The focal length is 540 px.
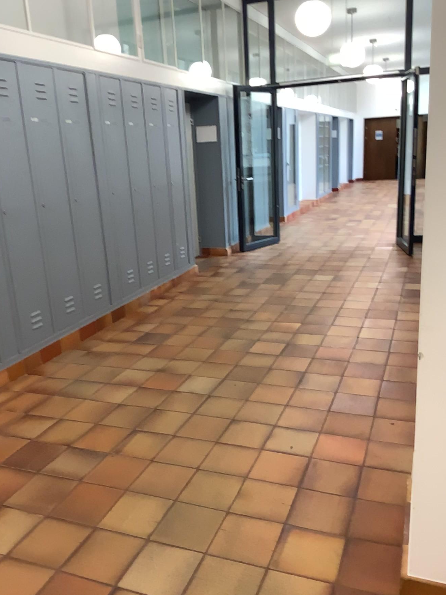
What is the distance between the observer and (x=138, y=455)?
277 centimetres

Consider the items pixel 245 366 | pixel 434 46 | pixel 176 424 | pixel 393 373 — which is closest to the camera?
pixel 434 46

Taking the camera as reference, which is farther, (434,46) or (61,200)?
(61,200)

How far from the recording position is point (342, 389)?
11.1 ft

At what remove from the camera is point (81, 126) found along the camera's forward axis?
4432mm

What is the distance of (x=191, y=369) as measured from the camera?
3814 mm

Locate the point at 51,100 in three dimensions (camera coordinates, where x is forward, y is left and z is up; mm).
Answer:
(4068, 1303, 1493)

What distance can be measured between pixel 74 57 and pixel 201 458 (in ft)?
10.9

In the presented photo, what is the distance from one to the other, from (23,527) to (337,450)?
1.49 meters

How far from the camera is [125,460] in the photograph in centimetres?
272

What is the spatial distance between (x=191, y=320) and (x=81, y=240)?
3.86 feet

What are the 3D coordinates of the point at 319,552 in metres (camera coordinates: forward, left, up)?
(2.07, -0.36, -0.96)

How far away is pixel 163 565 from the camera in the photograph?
6.68 ft

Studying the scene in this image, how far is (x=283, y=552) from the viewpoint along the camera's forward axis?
6.81ft

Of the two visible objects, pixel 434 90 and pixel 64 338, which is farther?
pixel 64 338

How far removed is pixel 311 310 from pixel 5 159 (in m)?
2.81

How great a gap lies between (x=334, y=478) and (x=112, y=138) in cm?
358

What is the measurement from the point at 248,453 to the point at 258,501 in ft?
1.27

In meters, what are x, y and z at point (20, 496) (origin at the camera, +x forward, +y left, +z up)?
(2.48, 0.92, -0.91)

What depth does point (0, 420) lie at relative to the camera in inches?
126

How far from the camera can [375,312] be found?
4.72 metres

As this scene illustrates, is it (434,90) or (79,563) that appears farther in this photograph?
(79,563)

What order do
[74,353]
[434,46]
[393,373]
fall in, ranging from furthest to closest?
[74,353] > [393,373] > [434,46]
